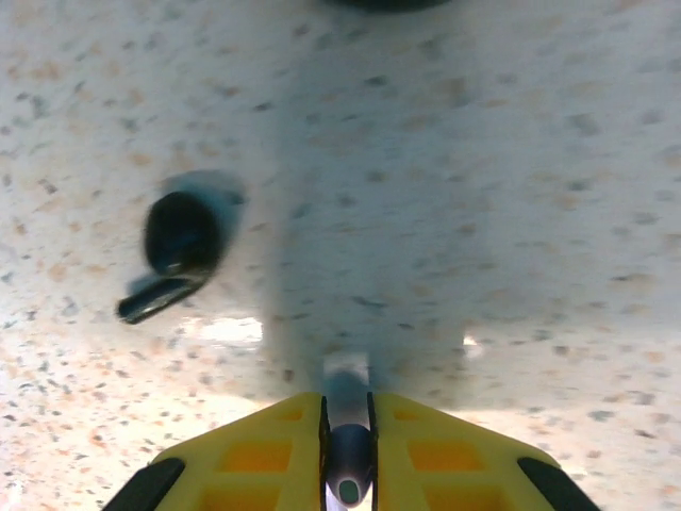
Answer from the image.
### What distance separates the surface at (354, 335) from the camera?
Approx. 3.6 inches.

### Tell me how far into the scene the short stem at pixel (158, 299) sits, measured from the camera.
Approx. 3.4 inches.

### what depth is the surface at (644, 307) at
Approx. 3.3 inches.

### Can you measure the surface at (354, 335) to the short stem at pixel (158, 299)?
Approx. 1.6 inches.

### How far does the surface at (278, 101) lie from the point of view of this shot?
Approx. 2.9 inches.

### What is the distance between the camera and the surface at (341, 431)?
Approx. 3.4 inches.

